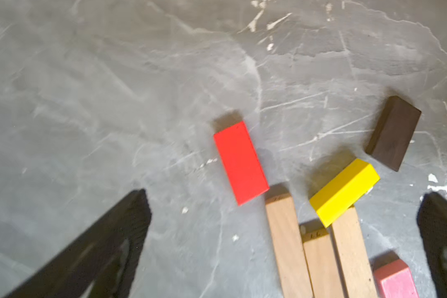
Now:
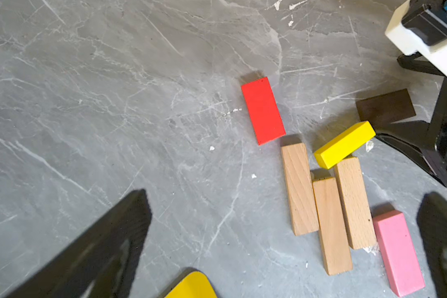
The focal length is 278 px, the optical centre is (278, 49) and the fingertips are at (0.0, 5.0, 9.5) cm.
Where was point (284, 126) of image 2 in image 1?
[267, 176]
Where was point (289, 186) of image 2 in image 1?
[276, 250]
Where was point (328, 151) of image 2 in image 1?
[325, 206]
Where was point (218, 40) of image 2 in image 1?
[184, 77]
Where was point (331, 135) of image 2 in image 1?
[323, 179]
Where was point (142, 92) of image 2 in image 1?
[98, 151]
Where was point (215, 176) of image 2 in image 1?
[191, 243]
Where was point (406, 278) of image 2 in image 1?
out of view
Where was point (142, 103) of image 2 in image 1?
[99, 164]
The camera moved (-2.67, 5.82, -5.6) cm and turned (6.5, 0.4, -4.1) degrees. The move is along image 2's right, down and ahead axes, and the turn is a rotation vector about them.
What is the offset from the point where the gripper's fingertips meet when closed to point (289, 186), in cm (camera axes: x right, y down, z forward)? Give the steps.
Match in image 1: (276, 250)
Lens distortion: small
Without the rotation = (276, 250) rotated by (-6.5, -0.4, 4.1) degrees = (257, 302)
Parallax in y = 302 - 186 = 116 px
Pixels from centre = 302 - 49 = 253 px
Depth = (focal length * move down - pixels from centre * move ahead) / parallax = (278 * 5.82 - 253 * (-5.6)) / 116 = (1617.96 - (-1416.8)) / 116 = 3034.76 / 116 = 26.2 cm
Right of the camera: about 1.1 cm
Down from the camera: about 12.1 cm
From the fingertips = (right, down, depth) - fingertips = (1.1, 12.1, 26.2) - (0.0, 5.0, 9.5) = (1.1, 7.1, 16.7) cm
Would the fingertips close on that exact spot? no
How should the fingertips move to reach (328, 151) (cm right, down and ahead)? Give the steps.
Match in image 1: (325, 206)
Lens distortion: small
Without the rotation = (325, 206) rotated by (-6.5, -0.4, 4.1) degrees = (313, 254)
Parallax in y = 254 - 151 = 103 px
Pixels from centre = 254 - 49 = 205 px
Depth = (focal length * move down - pixels from centre * move ahead) / parallax = (278 * 5.82 - 205 * (-5.6)) / 103 = (1617.96 - (-1148)) / 103 = 2765.96 / 103 = 26.9 cm
Right of the camera: about 4.8 cm
Down from the camera: about 9.2 cm
From the fingertips = (right, down, depth) - fingertips = (4.8, 9.2, 26.9) - (0.0, 5.0, 9.5) = (4.8, 4.2, 17.4) cm
Would the fingertips close on that exact spot? no
